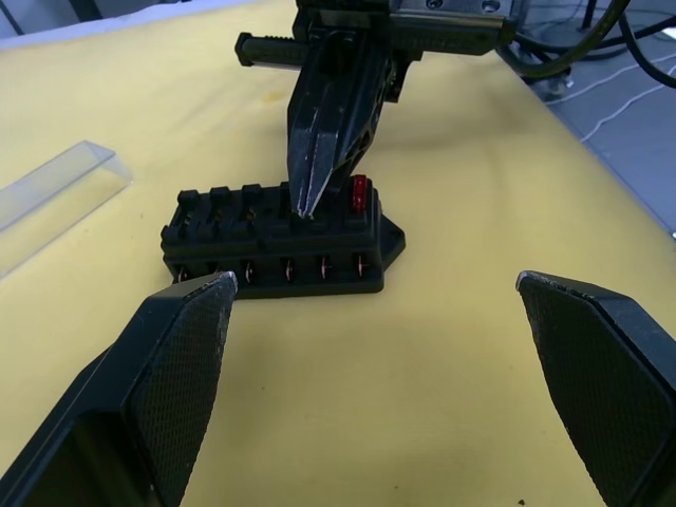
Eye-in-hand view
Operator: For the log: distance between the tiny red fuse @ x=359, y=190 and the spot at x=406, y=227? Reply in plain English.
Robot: It's about 37 millimetres.
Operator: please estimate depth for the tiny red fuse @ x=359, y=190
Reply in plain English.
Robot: Somewhere near 156 millimetres.
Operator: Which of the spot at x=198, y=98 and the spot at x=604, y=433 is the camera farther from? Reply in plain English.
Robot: Looks like the spot at x=198, y=98.
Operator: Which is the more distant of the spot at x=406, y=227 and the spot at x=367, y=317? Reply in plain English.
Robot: The spot at x=406, y=227, I'd say.
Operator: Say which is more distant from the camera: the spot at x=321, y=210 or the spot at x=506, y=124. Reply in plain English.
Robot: The spot at x=506, y=124 lies farther out.
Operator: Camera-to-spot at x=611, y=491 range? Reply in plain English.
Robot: The camera is 69 millimetres from the spot at x=611, y=491.
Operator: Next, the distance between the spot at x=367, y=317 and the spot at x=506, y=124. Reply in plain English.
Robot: That's roughly 143 millimetres.
